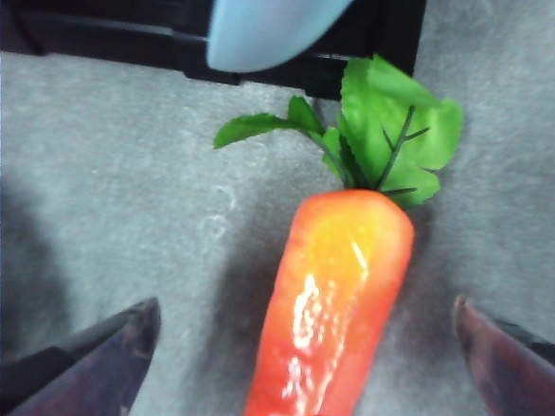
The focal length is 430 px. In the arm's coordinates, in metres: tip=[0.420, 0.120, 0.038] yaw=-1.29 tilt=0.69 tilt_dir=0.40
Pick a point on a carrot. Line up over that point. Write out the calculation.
Carrot: at (331, 303)
Where the gripper would land: (310, 308)
Error right in the picture ~ 0.007 m
Error up in the picture ~ 0.000 m
Picture right, in the arm's axes = (cos(yaw), sin(yaw)) = (cos(-1.29), sin(-1.29)) = (0.277, -0.961)
Picture up, in the arm's axes = (-sin(yaw), cos(yaw)) = (0.961, 0.277)
Move = error right * picture right + error up * picture up = 0.007 * (0.277, -0.961) + 0.000 * (0.961, 0.277) = (0.002, -0.007) m
Target = tip + move = (0.420, 0.120) + (0.002, -0.007) = (0.422, 0.113) m
Distance to move = sqrt(0.002**2 + (-0.007)**2) = 0.007 m
Lined up before moving (within 0.02 m)? 0.007 < 0.02, so yes
